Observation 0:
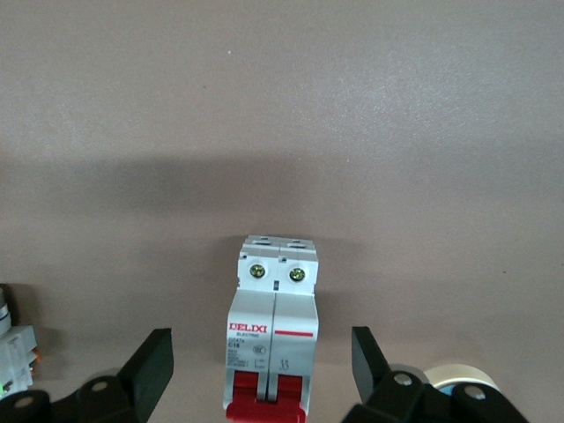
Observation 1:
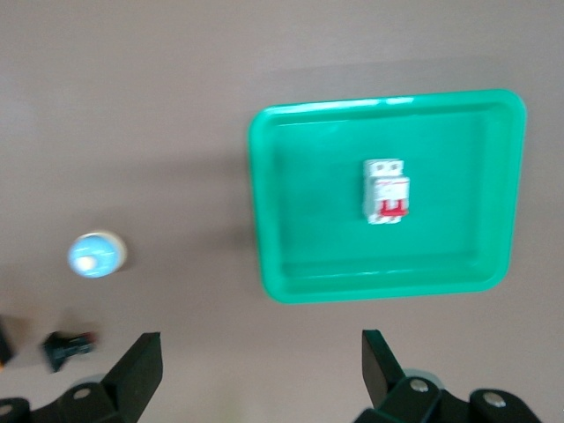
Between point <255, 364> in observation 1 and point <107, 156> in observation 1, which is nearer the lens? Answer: Point <107, 156> in observation 1
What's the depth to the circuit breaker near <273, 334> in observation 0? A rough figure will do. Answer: 5 inches
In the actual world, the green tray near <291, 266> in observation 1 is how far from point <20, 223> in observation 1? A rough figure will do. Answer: 15 inches
